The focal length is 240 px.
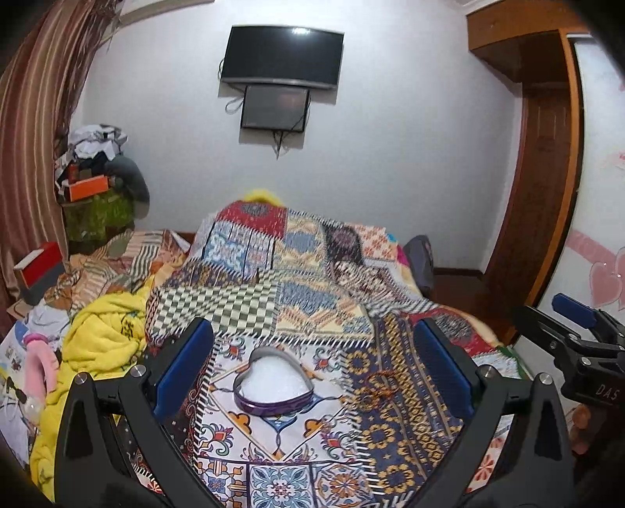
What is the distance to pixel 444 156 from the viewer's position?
4.982ft

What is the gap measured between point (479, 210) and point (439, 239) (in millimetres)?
495

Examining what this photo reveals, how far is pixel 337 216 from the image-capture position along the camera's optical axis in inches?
65.52

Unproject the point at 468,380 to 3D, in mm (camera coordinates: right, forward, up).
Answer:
(54, 62, -45)

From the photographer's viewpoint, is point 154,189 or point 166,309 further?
point 154,189

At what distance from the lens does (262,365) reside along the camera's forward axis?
29.7cm

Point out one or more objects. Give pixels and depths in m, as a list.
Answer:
- heart-shaped box (274, 387): 0.268 m
- patchwork bedspread (305, 309): 0.425 m

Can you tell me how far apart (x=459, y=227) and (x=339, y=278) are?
1.610m

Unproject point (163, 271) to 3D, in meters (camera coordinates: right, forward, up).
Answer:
(-0.437, 0.598, -0.058)

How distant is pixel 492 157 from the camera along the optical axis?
152.9 centimetres

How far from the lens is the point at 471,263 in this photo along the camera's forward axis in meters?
1.978

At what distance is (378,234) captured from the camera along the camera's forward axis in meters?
0.941

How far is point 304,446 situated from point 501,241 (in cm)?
231.7

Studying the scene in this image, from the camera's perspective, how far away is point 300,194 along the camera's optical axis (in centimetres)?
157.2

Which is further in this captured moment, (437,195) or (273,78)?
(437,195)

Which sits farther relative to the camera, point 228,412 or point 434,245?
point 434,245

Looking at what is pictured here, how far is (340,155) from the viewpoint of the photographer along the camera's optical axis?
1.480 m

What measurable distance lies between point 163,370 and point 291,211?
0.894m
